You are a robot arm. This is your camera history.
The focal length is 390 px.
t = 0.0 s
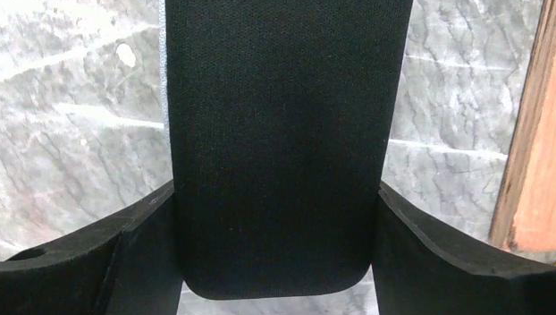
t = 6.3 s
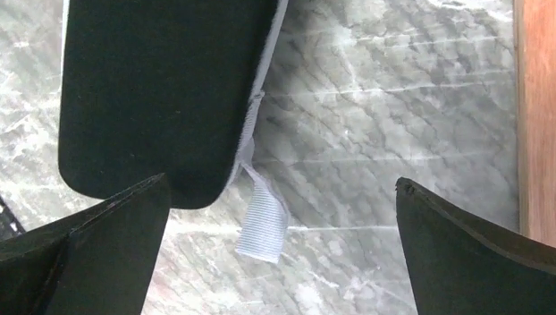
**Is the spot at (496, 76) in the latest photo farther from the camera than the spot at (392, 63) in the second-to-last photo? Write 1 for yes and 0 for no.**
1

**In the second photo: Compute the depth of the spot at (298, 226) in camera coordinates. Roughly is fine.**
9 in

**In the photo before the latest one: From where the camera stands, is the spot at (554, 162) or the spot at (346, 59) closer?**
the spot at (346, 59)

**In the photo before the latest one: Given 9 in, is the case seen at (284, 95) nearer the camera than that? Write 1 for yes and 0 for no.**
1

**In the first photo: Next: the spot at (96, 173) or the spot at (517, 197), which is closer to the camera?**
the spot at (96, 173)

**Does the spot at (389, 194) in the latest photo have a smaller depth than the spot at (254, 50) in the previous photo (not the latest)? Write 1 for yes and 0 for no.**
0

